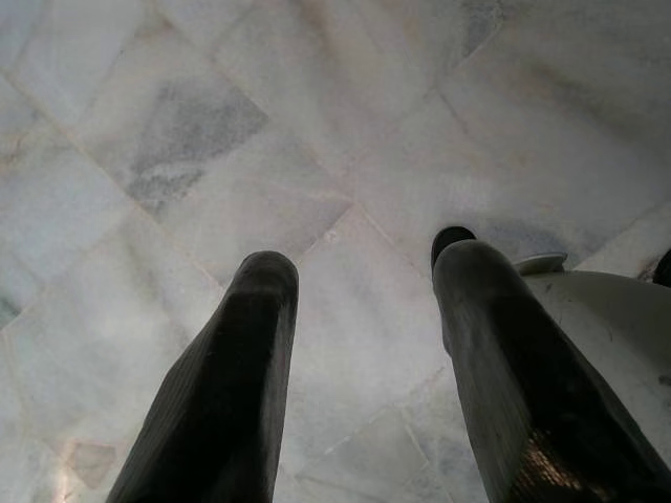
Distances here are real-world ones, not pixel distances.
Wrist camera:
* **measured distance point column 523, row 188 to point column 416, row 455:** 441 millimetres.
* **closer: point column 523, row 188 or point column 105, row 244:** Point column 523, row 188.
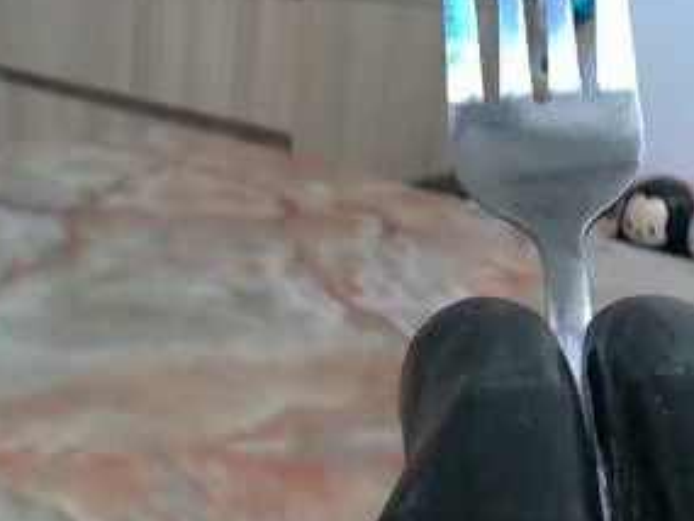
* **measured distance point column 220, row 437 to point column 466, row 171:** 340 millimetres.
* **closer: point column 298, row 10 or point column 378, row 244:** Point column 378, row 244.
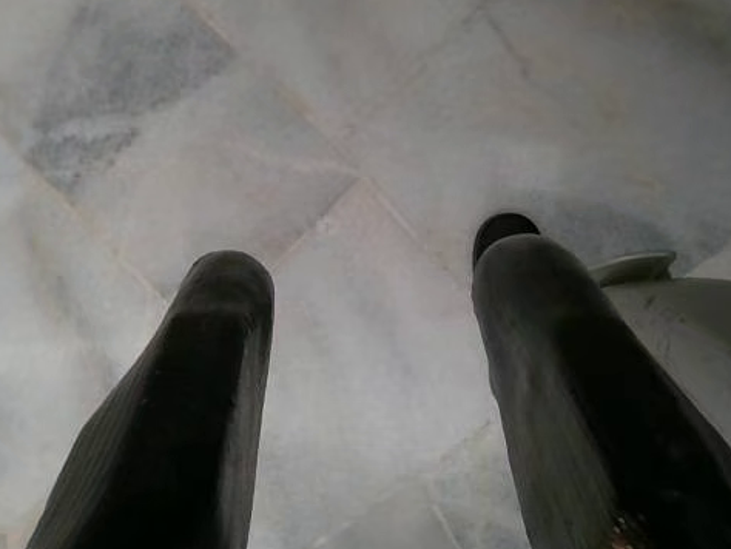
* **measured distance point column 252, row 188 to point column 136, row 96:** 163 millimetres.
